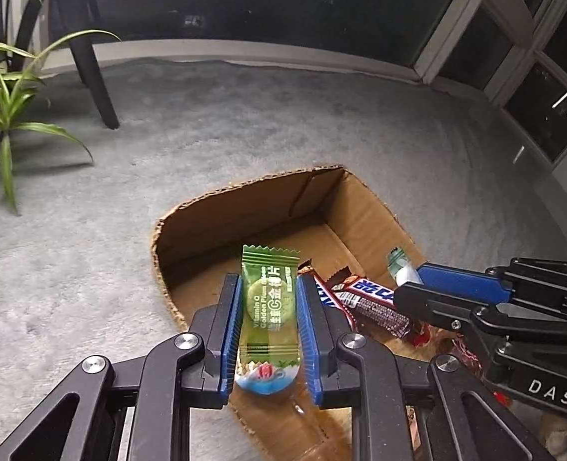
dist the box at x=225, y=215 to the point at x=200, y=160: 10.4 cm
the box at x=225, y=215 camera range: 20.4 cm
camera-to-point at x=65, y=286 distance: 17.2 cm
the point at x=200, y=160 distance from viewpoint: 28.1 cm
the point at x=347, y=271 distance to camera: 25.0 cm
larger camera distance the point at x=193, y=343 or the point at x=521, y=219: the point at x=521, y=219
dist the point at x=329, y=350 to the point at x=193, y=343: 3.8 cm
